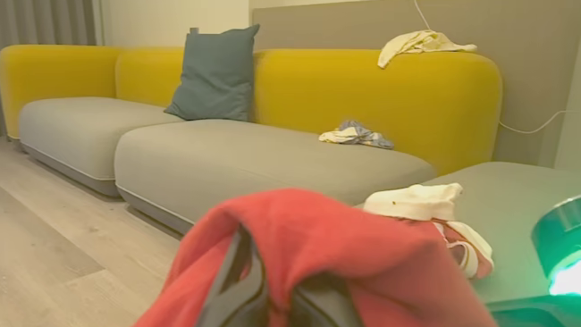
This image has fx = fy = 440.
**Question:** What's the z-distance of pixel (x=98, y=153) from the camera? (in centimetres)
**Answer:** Roughly 182.0 centimetres.

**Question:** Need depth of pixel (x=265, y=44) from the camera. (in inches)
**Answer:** Its depth is about 88.6 inches.

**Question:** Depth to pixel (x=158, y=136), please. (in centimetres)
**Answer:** Maybe 161.7 centimetres.

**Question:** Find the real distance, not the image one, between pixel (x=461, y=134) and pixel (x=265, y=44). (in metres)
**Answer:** It comes to 1.204 metres.

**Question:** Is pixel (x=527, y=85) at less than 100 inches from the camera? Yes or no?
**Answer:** Yes

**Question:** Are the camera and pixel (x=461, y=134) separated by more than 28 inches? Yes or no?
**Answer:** Yes

